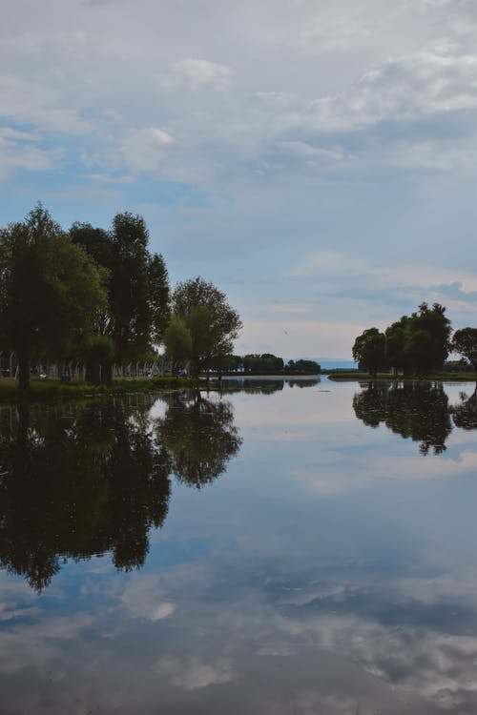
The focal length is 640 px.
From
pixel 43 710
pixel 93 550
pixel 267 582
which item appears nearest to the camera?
pixel 43 710

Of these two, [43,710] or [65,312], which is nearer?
[43,710]

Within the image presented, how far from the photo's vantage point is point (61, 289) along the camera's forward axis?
48.0 metres

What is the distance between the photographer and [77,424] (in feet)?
97.0

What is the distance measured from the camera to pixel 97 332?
71188 millimetres

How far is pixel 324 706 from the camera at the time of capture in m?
5.02

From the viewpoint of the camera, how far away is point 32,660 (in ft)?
19.5

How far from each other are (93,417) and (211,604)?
2839cm

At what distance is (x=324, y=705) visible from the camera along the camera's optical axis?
504cm

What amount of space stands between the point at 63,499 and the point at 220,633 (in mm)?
7186

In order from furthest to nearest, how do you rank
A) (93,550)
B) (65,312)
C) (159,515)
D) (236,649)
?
(65,312) > (159,515) > (93,550) > (236,649)

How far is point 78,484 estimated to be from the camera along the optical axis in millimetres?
14430

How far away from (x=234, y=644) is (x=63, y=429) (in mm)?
22440

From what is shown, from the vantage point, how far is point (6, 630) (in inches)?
261

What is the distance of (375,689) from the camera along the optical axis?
532 cm

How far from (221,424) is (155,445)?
889 cm

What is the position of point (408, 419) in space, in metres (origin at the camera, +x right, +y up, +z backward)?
(8.83, -3.24, -32.97)

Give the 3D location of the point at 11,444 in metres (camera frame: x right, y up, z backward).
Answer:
(-7.87, -3.03, -22.06)

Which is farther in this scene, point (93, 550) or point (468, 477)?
point (468, 477)

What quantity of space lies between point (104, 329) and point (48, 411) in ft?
108

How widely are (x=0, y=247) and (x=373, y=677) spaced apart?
49.3 metres

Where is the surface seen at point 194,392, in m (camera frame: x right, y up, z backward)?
(-5.23, -4.10, -74.88)

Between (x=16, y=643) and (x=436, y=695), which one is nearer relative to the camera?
(x=436, y=695)
